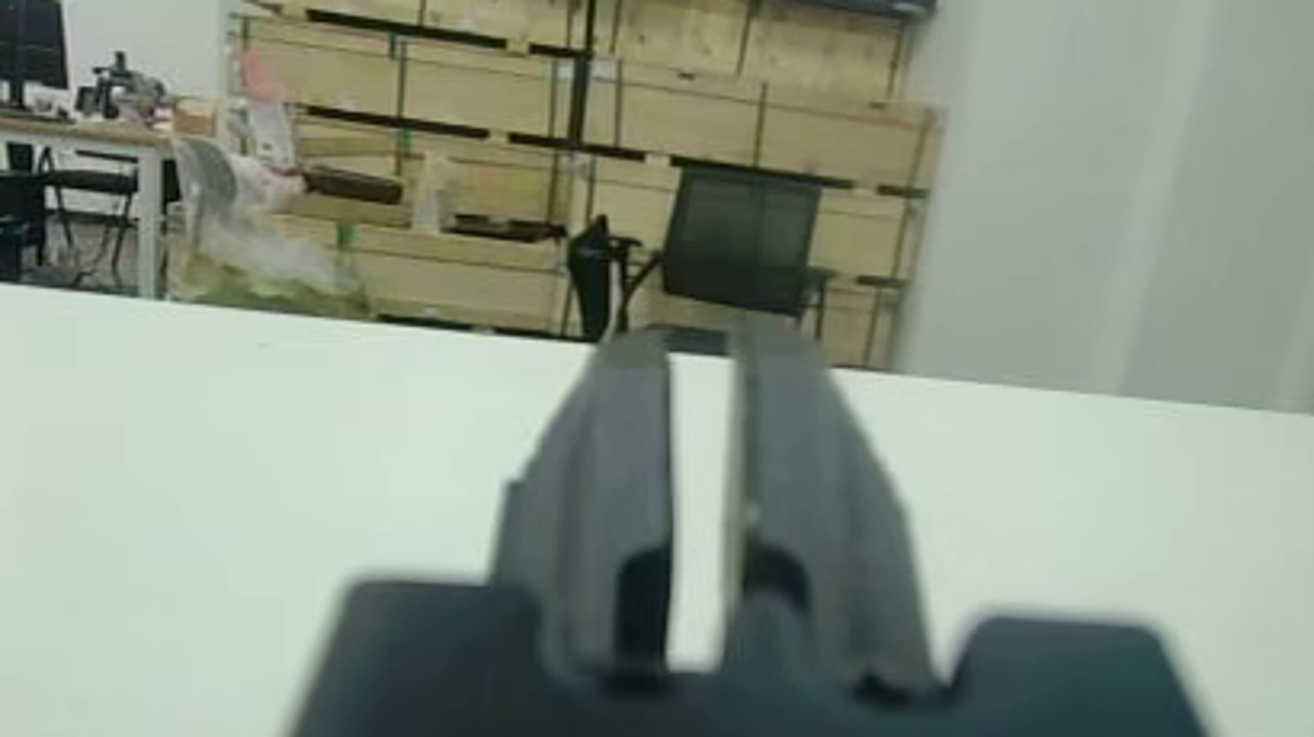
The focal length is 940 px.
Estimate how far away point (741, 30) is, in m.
3.123
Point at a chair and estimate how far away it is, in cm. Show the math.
Position in the image: (748, 241)
Opposite edges: (721, 168), (721, 302)
Size in the image = 302 − 168 = 134 px
Physical size ≈ 42.2 cm
Depth = focal length × physical size ÷ size in the image = 940 × 42.2 ÷ 134 = 296.0 cm
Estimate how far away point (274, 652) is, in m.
0.269
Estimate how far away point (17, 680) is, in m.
0.240
